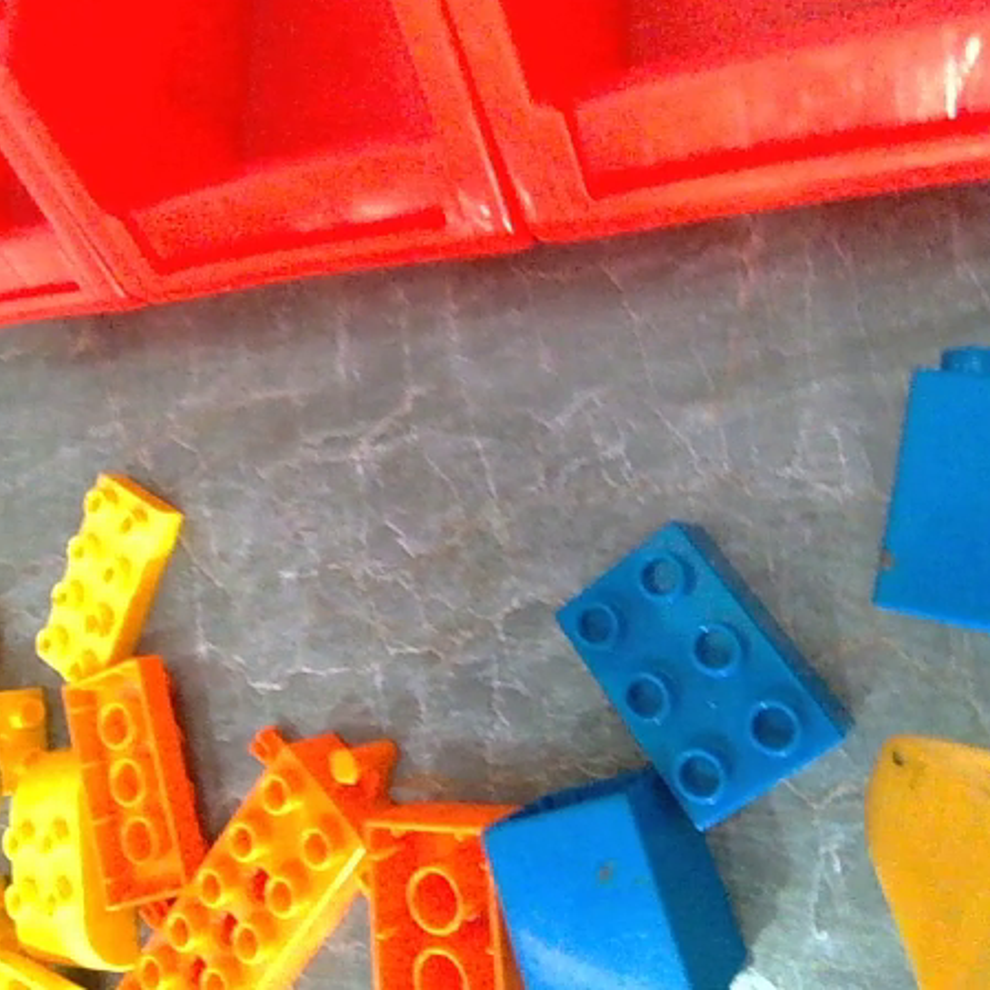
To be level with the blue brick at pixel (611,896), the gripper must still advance 0.033 metres.
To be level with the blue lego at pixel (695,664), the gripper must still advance 0.054 metres.
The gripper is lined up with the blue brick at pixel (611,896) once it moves 0.031 metres right and 0.063 metres down.
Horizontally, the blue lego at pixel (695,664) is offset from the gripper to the right.
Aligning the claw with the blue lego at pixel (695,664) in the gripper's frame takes 0.047 metres right and 0.030 metres down.
